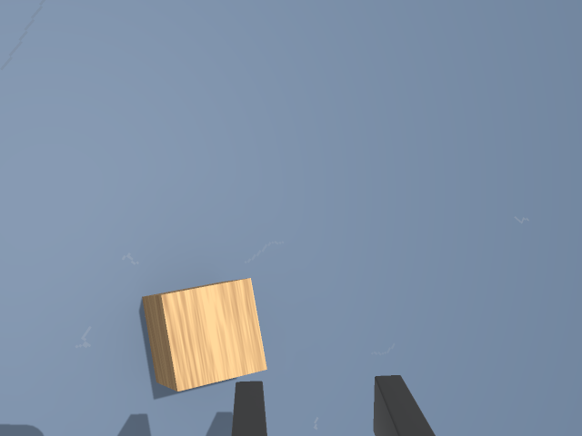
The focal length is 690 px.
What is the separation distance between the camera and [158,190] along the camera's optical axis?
0.219 m

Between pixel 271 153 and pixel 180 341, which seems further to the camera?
pixel 271 153

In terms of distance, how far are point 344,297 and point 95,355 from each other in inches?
3.40

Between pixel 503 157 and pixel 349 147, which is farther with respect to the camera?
pixel 503 157

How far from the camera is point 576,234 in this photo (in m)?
0.287

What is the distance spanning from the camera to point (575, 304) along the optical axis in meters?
0.282

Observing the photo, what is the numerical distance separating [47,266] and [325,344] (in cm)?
9.5

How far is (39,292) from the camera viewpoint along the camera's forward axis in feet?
0.658

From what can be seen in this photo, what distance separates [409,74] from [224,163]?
84 mm

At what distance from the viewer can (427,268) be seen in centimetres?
25.6

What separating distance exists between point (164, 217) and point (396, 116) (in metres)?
0.097

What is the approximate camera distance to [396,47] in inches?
10.34

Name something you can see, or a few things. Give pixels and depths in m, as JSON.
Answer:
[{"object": "cube", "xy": [204, 334], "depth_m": 0.191}]

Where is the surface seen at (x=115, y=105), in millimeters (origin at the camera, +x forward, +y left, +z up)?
(217, 56, 36)

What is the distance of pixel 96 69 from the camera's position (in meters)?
0.216

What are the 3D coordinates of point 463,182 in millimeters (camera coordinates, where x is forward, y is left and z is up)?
(267, -67, 14)

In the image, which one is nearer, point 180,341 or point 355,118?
point 180,341

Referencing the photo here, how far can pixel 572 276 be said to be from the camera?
283 millimetres
